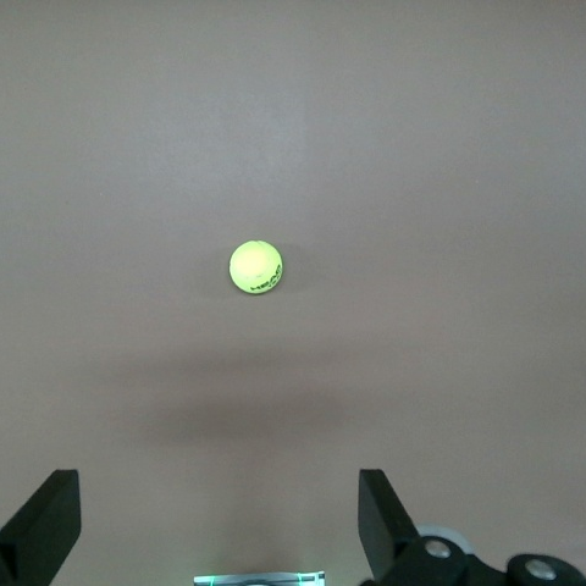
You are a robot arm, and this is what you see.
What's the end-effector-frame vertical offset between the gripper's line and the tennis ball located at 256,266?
up by 6.4 centimetres
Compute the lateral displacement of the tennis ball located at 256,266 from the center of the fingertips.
right by 1.8 centimetres
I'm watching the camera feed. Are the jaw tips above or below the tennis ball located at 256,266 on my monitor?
below
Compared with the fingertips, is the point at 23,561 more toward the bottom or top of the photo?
bottom
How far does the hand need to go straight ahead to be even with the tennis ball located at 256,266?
roughly 42.4 centimetres
